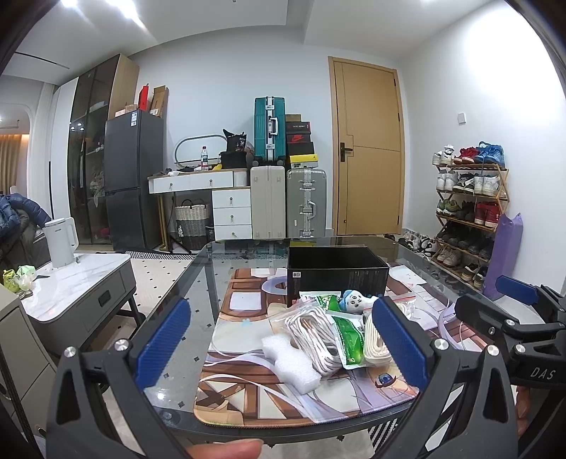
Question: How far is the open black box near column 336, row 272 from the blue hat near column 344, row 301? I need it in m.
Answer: Estimated: 0.05 metres.

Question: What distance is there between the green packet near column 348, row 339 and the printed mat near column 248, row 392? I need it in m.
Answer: ~0.13 metres

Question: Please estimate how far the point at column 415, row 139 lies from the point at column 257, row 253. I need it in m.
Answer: 2.45 metres

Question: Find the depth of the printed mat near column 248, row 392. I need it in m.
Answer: The camera is 0.19 metres from the printed mat near column 248, row 392.

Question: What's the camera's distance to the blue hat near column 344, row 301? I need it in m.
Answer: Depth: 0.32 metres.

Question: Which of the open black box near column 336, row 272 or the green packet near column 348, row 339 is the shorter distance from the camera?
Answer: The green packet is in front.

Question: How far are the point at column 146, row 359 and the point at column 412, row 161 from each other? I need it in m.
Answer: About 2.82 metres, straight-line.

